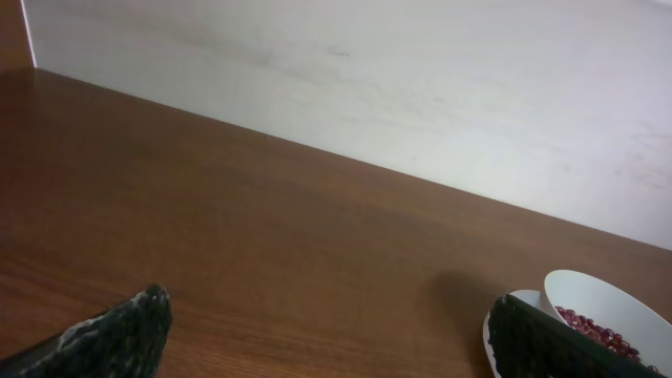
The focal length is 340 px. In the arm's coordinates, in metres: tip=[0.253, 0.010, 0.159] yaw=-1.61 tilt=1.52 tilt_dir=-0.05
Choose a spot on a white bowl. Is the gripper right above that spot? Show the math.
White bowl: at (574, 290)
Going straight down, the gripper lands: below the image
Offset right in the image ≈ 0.266 m
Offset up in the image ≈ 0.173 m
Image right, in the arm's axes = (cos(yaw), sin(yaw)) = (cos(-1.61), sin(-1.61)) = (-0.039, -0.999)
Image up, in the arm's axes = (-sin(yaw), cos(yaw)) = (0.999, -0.039)
Move = offset right × image right + offset up × image up = 0.266 × (-0.039, -0.999) + 0.173 × (0.999, -0.039) = (0.162, -0.272) m
Target = tip + move = (0.253, 0.010) + (0.162, -0.272) = (0.415, -0.262) m
Length of the move = √(0.162² + (-0.272)²) = 0.317 m
Lined up (within 0.02 m)? 0.317 ≥ 0.02, so no
